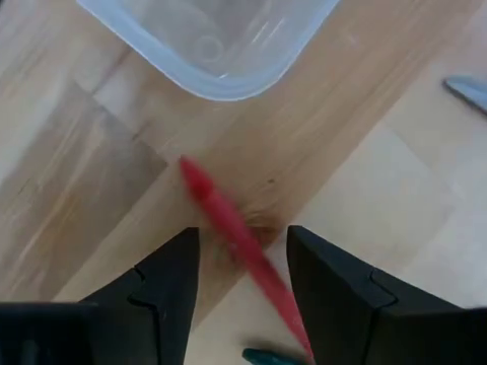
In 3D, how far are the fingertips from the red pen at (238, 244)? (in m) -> Approximately 0.006 metres.
